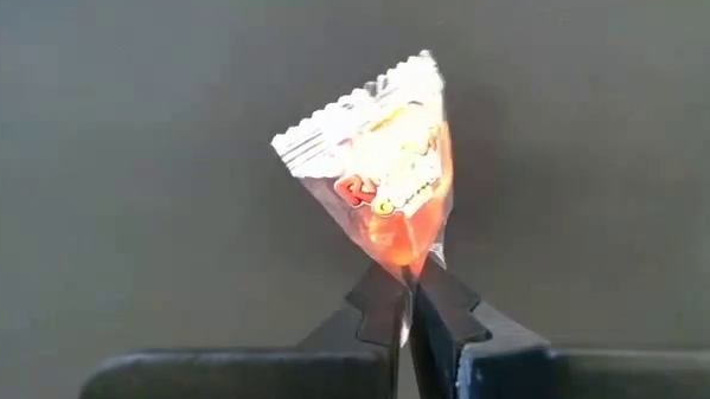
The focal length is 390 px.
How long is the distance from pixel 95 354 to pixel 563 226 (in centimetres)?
18.2

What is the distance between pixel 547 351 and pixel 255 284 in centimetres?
11.5

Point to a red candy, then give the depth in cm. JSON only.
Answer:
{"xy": [391, 184], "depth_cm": 8.6}

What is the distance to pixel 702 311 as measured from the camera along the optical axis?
0.12m

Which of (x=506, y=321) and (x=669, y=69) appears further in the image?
(x=669, y=69)

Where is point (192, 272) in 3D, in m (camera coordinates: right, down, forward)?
(-0.058, 0.026, 0.139)

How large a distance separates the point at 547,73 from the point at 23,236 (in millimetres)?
184

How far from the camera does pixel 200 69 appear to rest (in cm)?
11.6

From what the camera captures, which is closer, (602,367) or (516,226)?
(602,367)

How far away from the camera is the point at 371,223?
88 mm

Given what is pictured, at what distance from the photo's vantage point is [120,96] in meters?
0.12

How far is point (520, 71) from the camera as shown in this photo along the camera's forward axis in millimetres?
104

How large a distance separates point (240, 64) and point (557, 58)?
0.09m

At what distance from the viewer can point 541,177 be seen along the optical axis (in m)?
0.11

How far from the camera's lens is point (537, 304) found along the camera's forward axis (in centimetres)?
12.5

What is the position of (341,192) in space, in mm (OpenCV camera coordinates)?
(-3, -2, 87)

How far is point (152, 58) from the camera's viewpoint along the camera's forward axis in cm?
11.6

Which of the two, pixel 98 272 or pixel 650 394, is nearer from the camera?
pixel 650 394
